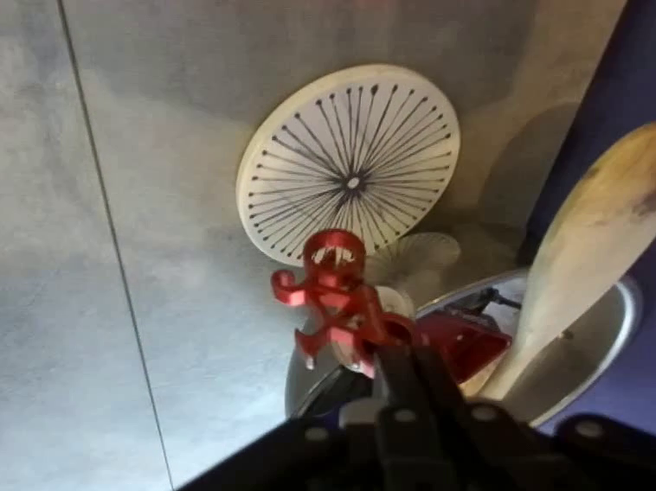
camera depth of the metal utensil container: 38.4cm.
